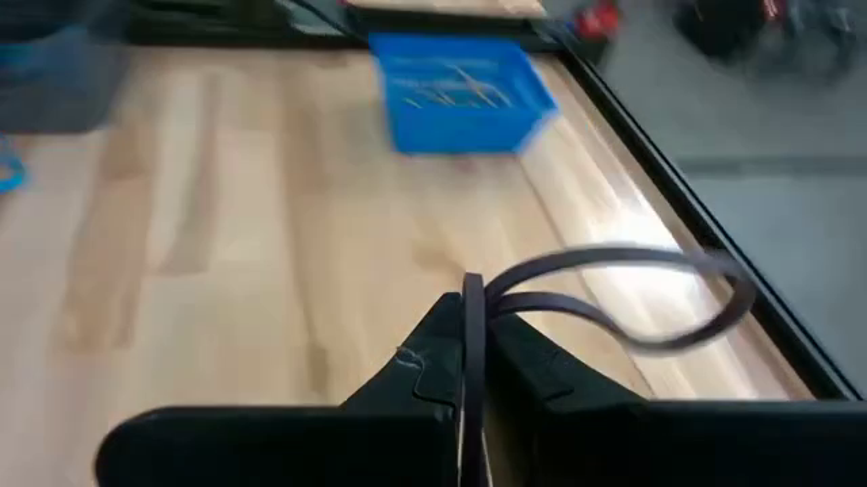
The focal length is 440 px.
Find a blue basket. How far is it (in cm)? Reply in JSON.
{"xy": [480, 81], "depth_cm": 46.5}
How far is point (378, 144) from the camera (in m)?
0.405
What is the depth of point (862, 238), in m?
1.825
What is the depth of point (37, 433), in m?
0.219
